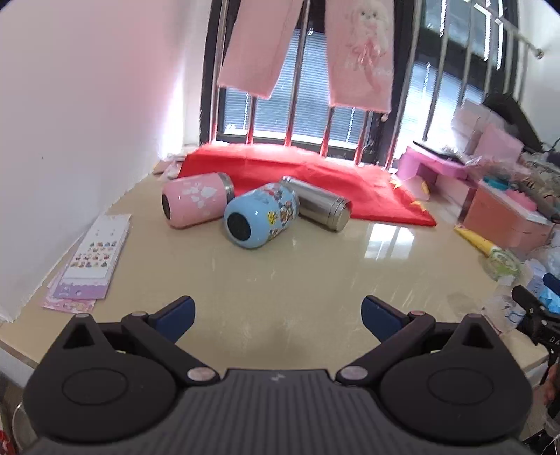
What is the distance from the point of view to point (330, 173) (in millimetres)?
683

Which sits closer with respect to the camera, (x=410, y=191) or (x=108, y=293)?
(x=108, y=293)

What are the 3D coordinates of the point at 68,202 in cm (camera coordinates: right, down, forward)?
(-34.7, -5.3, 32.8)

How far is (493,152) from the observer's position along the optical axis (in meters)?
0.589

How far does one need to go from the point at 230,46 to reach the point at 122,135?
0.441 m

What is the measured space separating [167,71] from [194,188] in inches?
19.79

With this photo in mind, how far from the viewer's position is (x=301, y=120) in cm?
85.7

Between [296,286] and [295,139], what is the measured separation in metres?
0.672

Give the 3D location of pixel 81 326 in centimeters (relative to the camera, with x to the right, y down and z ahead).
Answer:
(-7.2, 3.4, 7.2)

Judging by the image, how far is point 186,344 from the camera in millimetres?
248

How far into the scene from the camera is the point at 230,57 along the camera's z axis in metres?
0.655

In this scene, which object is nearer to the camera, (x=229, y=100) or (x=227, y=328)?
(x=227, y=328)

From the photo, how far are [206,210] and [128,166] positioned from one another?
288 millimetres

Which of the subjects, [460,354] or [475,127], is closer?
[460,354]

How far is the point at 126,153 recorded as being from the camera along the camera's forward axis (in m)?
0.515

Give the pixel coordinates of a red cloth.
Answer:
(308, 175)

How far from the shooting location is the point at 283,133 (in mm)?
875

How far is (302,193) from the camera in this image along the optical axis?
1.619 ft
